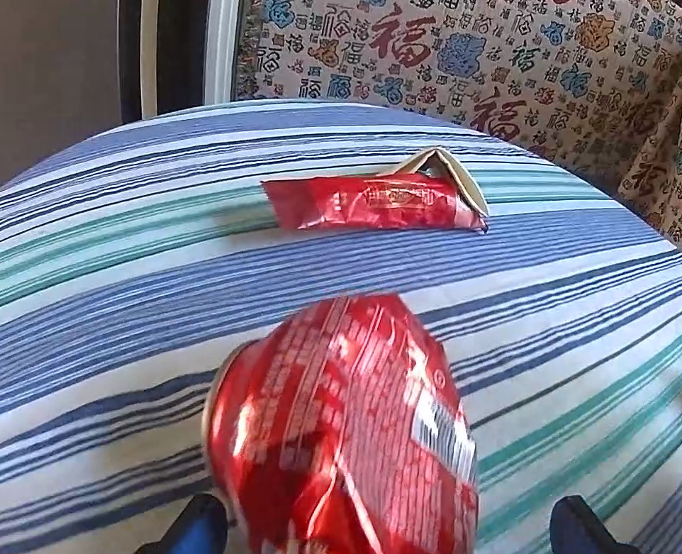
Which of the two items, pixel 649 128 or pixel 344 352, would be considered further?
pixel 649 128

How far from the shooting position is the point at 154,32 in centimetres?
65.0

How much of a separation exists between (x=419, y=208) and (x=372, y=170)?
69 mm

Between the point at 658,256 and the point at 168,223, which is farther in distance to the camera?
the point at 658,256

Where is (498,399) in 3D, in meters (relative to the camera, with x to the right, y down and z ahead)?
(0.062, 0.047, 0.158)

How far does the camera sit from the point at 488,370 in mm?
169

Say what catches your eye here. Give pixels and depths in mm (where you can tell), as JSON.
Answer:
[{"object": "striped round table", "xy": [40, 309], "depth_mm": 161}, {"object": "crumpled red foil snack bag", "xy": [351, 465], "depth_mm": 82}, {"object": "grey fridge", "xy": [4, 11]}, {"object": "flat red sachet", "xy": [373, 206], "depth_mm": 221}]

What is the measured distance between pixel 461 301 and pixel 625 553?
14.5 centimetres

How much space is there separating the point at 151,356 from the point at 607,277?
0.866 ft

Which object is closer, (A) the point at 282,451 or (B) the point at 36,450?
(A) the point at 282,451

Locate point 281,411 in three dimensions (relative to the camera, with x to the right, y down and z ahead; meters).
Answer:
(-0.013, 0.029, 0.091)

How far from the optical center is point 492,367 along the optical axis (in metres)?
0.170

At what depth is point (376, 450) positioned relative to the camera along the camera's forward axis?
0.288ft

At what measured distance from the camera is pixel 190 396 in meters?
0.141

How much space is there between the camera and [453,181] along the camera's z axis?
0.244m

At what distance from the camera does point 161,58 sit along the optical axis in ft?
2.242

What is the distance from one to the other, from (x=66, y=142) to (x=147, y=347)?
870mm

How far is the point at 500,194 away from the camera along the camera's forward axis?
0.989 feet
